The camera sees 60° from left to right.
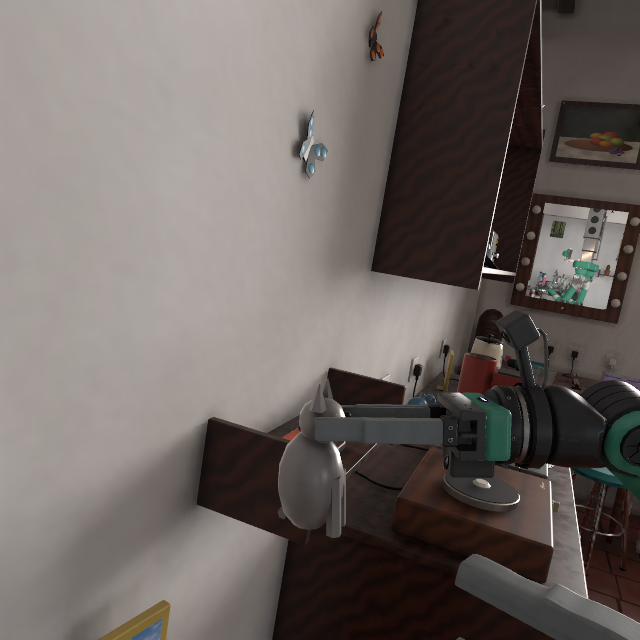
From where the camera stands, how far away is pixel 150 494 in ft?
2.06

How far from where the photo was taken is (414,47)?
1.18 meters

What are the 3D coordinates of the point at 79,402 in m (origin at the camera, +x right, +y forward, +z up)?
(-0.218, 0.498, -0.075)

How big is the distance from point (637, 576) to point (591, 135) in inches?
94.66

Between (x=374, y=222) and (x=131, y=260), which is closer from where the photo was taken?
(x=131, y=260)

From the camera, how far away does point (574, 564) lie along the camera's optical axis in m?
1.03

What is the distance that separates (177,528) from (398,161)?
871 mm

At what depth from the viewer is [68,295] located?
1.516 ft

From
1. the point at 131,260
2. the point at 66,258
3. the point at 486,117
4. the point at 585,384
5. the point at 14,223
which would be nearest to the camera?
the point at 14,223

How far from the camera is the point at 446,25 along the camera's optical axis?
1150 mm

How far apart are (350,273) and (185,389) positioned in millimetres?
549

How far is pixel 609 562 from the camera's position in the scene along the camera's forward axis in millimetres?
2711

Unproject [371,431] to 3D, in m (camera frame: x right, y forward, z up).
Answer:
(0.040, 0.423, -0.086)

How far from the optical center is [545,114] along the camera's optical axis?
11.052 ft

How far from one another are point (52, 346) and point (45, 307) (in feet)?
0.12

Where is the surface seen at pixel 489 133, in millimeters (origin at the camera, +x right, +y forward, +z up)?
(349, 1133, 384)

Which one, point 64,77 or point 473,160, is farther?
point 473,160

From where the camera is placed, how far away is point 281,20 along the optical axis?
68.5 centimetres

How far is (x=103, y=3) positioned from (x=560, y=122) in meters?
3.44

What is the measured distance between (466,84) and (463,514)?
2.812ft

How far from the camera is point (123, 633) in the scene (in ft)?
1.78

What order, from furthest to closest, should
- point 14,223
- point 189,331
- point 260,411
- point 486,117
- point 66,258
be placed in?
point 486,117, point 260,411, point 189,331, point 66,258, point 14,223

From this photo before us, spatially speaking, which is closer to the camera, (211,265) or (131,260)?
(131,260)
